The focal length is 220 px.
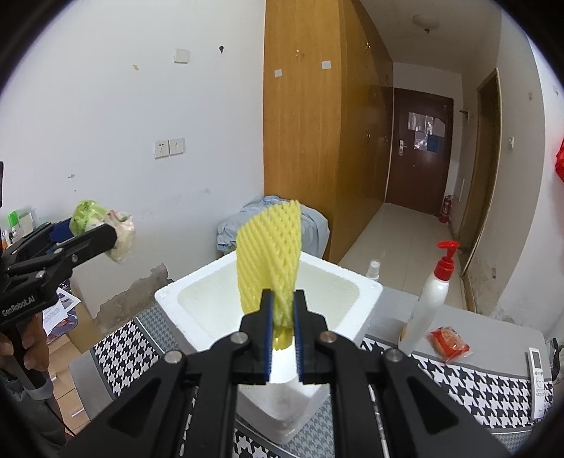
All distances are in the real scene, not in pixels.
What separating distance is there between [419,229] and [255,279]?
3.021 meters

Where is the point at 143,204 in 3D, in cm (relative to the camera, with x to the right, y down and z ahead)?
(-68.3, -17.3, 89.9)

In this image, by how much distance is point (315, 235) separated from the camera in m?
1.346

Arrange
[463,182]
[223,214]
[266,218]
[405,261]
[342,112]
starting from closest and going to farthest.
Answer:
1. [266,218]
2. [342,112]
3. [223,214]
4. [405,261]
5. [463,182]

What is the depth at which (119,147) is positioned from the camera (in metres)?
0.694

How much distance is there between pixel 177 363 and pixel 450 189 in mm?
3915

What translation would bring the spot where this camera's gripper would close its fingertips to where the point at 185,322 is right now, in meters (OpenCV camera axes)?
(-0.085, 0.035, 0.035)

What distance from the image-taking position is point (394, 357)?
6.3cm

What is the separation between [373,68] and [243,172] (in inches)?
65.53

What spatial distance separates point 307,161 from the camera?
1358 mm

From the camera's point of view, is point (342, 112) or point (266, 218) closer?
point (266, 218)

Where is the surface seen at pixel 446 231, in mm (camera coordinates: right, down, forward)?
(2386, -116, 2476)

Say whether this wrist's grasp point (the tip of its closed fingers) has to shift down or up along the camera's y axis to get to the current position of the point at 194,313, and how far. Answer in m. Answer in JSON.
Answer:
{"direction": "down", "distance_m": 0.047}

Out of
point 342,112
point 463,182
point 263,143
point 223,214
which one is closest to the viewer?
point 342,112

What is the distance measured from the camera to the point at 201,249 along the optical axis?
1300mm

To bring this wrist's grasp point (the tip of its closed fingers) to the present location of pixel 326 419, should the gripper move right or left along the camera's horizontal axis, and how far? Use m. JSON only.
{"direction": "right", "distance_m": 0.056}

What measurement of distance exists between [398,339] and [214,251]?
4.177 feet

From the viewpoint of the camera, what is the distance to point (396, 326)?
34.1 cm

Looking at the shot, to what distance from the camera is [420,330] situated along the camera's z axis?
254mm

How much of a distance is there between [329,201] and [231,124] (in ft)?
2.657

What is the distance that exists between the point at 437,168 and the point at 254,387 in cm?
382.1

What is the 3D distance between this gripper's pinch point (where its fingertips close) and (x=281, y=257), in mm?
26

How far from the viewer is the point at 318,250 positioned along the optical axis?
4.577ft

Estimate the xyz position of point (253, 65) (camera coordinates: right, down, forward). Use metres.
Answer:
(-0.196, -1.206, 1.120)

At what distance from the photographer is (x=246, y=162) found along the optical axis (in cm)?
140.8

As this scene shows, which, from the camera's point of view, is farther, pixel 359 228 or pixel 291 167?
pixel 359 228

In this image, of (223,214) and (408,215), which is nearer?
(223,214)
